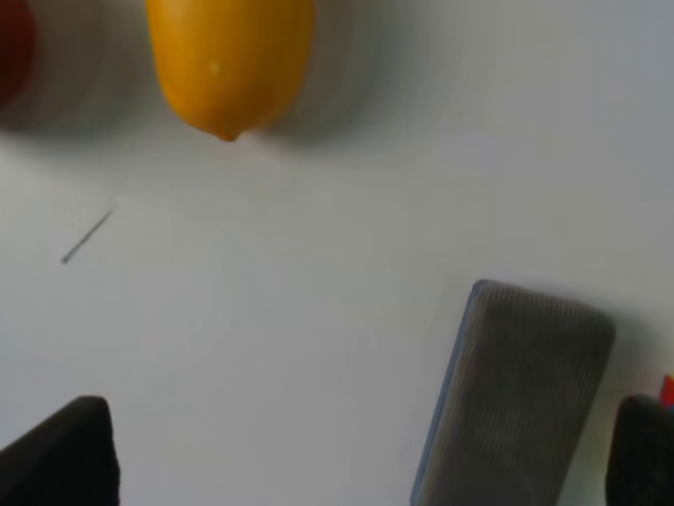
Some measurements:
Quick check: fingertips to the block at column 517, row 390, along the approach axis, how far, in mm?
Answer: 122 mm.
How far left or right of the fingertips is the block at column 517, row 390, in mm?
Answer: 75 mm to the right.
